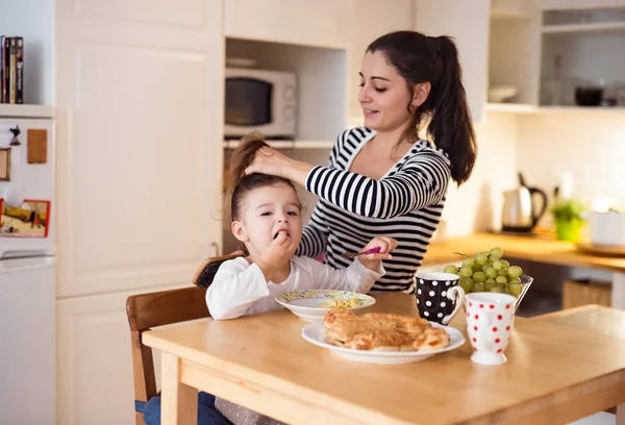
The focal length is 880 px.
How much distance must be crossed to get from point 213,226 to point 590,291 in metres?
1.66

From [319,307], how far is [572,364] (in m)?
0.50

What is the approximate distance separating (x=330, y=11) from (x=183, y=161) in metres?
0.91

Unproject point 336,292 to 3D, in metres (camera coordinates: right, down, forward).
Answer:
(0.05, 0.17, 1.88)

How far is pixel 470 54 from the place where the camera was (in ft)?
12.9

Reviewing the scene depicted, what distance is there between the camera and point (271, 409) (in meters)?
1.40

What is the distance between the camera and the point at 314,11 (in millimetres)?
3428

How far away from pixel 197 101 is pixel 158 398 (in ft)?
4.81

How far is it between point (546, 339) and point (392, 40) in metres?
0.92

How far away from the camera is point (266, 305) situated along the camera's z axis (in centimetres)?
193

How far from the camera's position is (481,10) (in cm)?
388

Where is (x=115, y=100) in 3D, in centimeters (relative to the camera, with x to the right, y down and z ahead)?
(-65, -37, 288)

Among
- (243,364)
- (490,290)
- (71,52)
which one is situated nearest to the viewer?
(243,364)

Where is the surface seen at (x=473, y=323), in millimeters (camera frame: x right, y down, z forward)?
(266, 183, 1447)

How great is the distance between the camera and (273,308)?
1938 mm

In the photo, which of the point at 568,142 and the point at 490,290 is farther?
the point at 568,142

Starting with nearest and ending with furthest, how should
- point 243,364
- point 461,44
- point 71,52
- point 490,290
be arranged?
point 243,364 < point 490,290 < point 71,52 < point 461,44

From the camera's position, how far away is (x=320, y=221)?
7.86 ft

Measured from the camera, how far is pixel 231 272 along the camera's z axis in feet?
5.92

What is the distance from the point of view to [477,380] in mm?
1354

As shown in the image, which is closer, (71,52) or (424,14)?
(71,52)

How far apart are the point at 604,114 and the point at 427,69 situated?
2086 millimetres

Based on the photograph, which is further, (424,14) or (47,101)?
(424,14)
